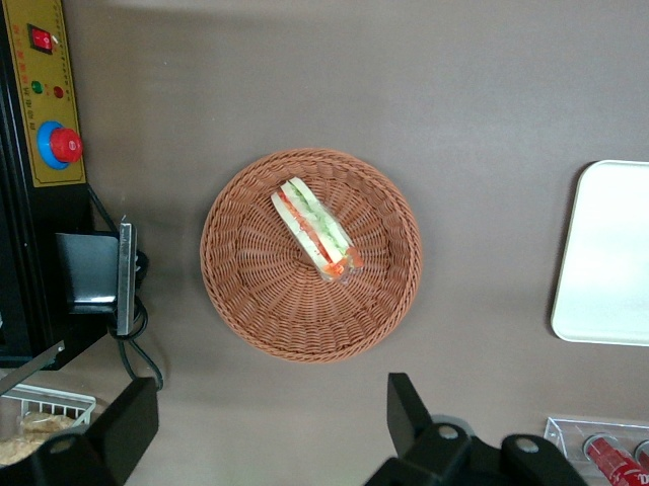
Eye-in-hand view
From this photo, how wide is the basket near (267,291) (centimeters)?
approximately 29.2 cm
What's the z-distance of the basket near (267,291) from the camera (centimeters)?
approximately 58.1 cm
